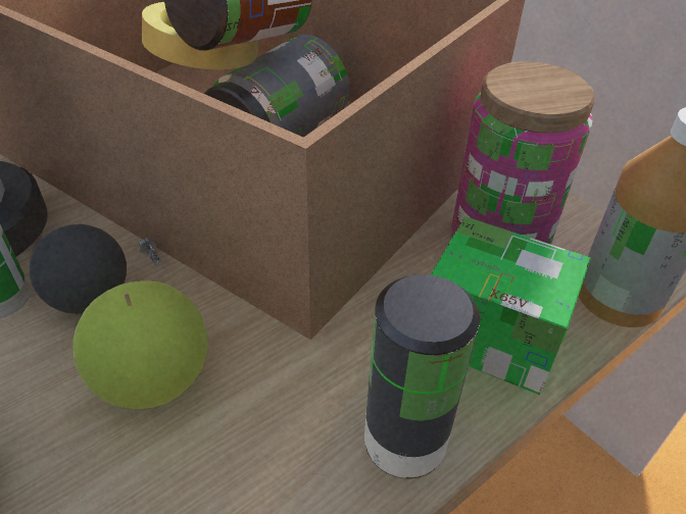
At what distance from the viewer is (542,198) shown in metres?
0.469

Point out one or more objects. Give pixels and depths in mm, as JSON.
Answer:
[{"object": "box", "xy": [515, 298], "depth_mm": 404}, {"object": "ball", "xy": [76, 266], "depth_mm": 439}, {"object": "jar", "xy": [524, 148], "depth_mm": 439}]

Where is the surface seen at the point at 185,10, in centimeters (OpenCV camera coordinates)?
(-12.7, -19.8, 50.9)

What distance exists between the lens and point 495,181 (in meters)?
0.467

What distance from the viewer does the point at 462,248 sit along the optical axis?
0.437 meters

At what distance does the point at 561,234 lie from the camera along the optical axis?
560mm

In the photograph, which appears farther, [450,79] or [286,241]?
[450,79]

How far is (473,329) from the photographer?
309mm

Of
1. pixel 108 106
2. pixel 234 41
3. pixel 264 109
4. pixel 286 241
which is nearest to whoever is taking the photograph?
pixel 286 241

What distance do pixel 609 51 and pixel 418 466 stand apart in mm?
737

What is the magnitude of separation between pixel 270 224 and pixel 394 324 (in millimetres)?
141

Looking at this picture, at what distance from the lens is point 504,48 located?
0.546 metres

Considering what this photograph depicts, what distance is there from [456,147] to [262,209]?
0.218 m

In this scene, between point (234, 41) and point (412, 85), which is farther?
point (234, 41)

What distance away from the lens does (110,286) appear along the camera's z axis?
1.502ft

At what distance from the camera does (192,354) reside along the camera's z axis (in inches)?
15.65

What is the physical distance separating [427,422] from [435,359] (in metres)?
0.058

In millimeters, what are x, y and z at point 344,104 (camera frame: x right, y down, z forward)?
(2, -157, 649)
